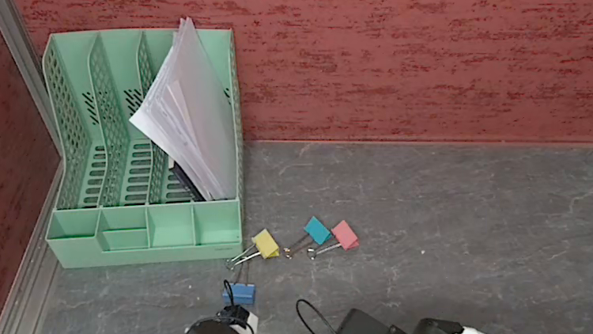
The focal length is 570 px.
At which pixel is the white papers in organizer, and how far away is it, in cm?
(187, 108), 95.8 cm
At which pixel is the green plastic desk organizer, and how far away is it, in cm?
(121, 198), 113.1 cm
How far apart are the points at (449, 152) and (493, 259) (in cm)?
27.8
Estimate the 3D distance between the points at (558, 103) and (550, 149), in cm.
10.1
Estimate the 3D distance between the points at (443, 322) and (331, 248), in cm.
45.1
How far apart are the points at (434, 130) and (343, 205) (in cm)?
28.1
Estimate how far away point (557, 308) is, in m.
0.995
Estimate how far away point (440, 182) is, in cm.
117.5
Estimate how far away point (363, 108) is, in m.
1.195
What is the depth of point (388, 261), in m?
1.052
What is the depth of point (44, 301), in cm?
101.7
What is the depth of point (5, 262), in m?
1.039
